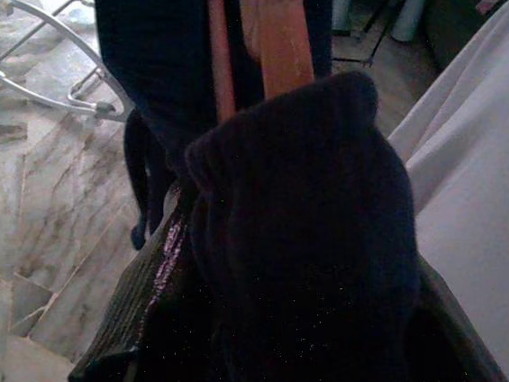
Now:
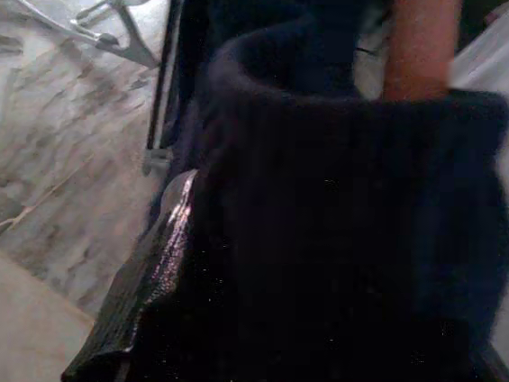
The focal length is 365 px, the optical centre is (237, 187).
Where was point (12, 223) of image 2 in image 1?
[43, 312]
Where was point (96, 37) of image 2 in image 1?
[93, 107]
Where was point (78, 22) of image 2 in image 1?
[74, 95]
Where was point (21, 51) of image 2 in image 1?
[25, 136]
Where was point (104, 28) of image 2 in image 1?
[98, 96]
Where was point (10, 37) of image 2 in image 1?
[13, 125]
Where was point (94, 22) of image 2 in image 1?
[88, 91]
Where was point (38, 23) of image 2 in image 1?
[37, 105]
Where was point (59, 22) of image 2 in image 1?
[56, 100]
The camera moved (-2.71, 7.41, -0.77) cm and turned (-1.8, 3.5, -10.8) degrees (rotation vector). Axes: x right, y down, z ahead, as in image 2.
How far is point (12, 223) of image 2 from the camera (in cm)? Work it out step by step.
Same point in image 1: (43, 312)
Lens distortion: small
With the camera's turn undone = (43, 312) rotated by (1.8, -3.5, 10.8) degrees = (-4, 262)
Disparity in y = 262 − 223 = 39 px
Pixels from centre = 262 − 187 = 75 px
Depth = (focal length × move down − pixels from centre × move ahead) ÷ disparity = (365 × 7.41 − 75 × (-0.77)) ÷ 39 = (2704.65 − (-57.75)) ÷ 39 = 2762.4 ÷ 39 = 70.8 cm
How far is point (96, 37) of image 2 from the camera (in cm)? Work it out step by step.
Same point in image 1: (93, 107)
Lens distortion: small
With the camera's turn undone = (93, 107) rotated by (1.8, -3.5, 10.8) degrees = (85, 64)
Disparity in y = 64 − 37 = 27 px
Pixels from centre = 64 − 187 = -123 px
Depth = (focal length × move down − pixels from centre × move ahead) ÷ disparity = (365 × 7.41 − (-123) × (-0.77)) ÷ 27 = (2704.65 − 94.71) ÷ 27 = 2609.94 ÷ 27 = 96.7 cm
